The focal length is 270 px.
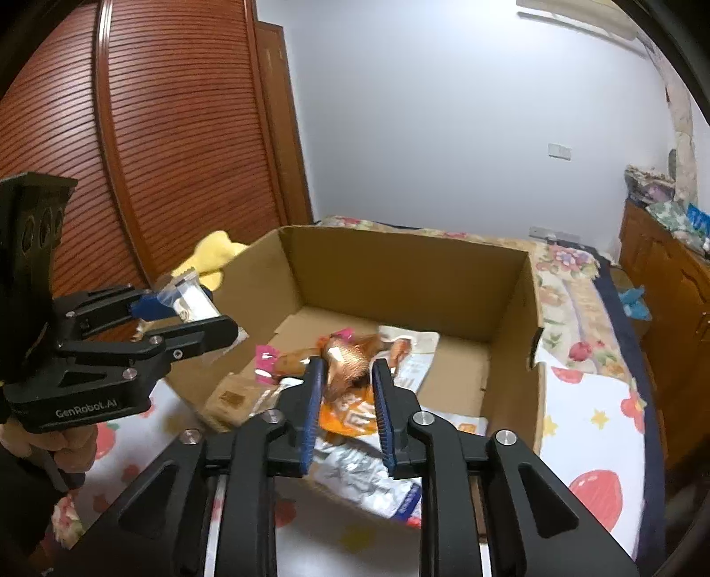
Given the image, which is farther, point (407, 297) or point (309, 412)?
point (407, 297)

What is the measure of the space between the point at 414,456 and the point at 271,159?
126.9cm

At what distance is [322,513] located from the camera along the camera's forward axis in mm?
171

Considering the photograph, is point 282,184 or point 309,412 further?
point 282,184

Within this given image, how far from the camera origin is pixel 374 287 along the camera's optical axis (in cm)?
32.9

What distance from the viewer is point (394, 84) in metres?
1.447

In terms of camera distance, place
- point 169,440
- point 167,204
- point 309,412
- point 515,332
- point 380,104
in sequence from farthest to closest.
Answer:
1. point 380,104
2. point 167,204
3. point 169,440
4. point 515,332
5. point 309,412

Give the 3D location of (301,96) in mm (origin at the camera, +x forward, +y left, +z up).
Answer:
(1759, 370, 1592)

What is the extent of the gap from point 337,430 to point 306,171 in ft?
7.622

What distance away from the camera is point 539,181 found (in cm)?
138.8

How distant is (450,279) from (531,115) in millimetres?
1786

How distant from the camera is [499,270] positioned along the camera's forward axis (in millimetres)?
239

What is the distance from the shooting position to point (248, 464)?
57 mm

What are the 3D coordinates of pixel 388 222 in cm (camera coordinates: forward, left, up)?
(213.5, -32.3, 58.1)

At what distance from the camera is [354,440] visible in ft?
0.651

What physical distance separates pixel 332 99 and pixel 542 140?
5.021 feet

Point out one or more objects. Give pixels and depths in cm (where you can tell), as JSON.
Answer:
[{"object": "brown cracker packet", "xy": [230, 400]}, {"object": "orange packet", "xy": [350, 415], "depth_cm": 21.0}, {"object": "white snack packet", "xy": [191, 298], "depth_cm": 15.5}, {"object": "yellow plush toy", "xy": [213, 258], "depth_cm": 66.5}, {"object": "shiny copper wrapper", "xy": [344, 371]}, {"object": "fruit-print bedspread", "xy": [590, 400]}]

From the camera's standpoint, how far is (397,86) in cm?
145.1
